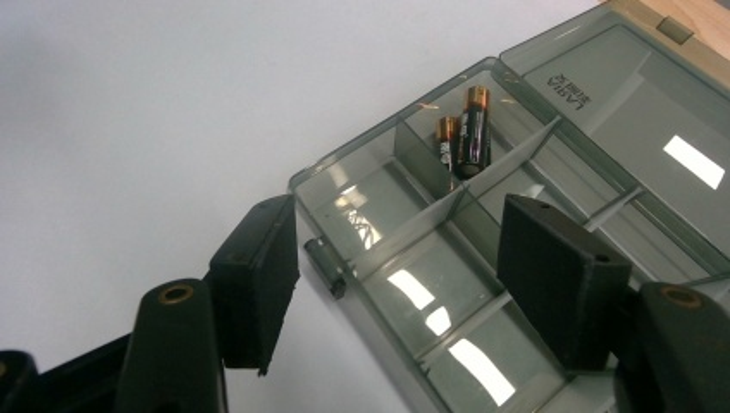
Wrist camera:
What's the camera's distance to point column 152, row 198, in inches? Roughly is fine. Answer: 8 inches
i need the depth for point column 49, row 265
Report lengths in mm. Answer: 199 millimetres
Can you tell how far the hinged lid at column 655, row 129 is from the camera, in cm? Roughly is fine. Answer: 22 centimetres
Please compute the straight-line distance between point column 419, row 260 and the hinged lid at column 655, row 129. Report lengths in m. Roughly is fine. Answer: 0.17 metres
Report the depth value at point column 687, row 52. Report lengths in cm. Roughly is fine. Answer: 24 centimetres
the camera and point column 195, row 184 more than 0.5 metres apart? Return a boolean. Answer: False
